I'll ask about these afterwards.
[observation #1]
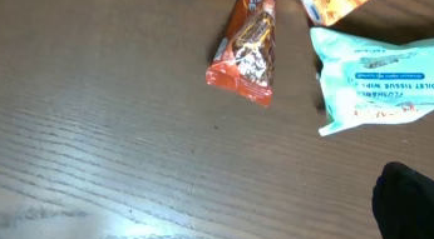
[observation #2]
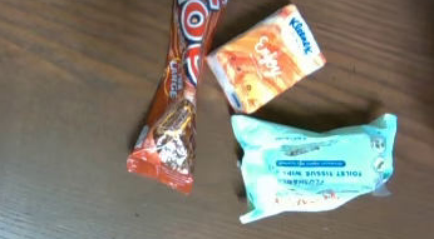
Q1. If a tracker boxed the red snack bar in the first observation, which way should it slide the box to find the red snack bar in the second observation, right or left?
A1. left

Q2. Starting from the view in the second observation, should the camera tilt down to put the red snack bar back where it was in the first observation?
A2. yes

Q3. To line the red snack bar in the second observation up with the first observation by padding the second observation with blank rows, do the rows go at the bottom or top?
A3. bottom

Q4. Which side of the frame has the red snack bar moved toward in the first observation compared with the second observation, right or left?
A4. right

